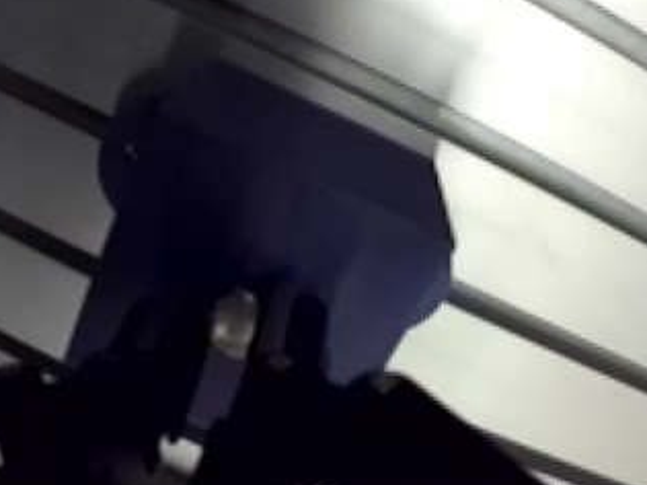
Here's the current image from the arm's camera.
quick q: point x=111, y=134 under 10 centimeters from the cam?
no

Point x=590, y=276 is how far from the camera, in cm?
25.5

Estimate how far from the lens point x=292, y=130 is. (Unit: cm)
20.0

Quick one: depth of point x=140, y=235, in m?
0.180

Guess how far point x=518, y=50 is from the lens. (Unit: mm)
226

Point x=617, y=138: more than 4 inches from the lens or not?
yes

